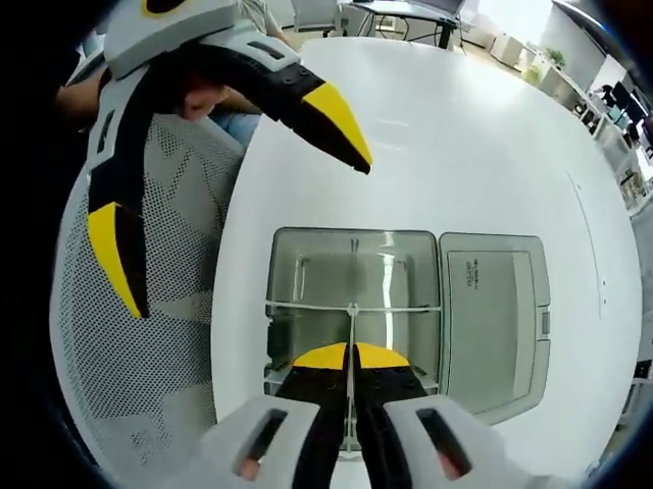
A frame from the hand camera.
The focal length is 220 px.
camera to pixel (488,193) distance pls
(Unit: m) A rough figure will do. About 0.21 metres.
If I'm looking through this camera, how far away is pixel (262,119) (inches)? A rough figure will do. About 10 inches.
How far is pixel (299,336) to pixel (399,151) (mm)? About 222 millimetres.
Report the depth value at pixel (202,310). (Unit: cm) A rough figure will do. About 20 centimetres.
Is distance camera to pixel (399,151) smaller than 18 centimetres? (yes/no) No.
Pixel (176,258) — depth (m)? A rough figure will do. About 0.17 metres.
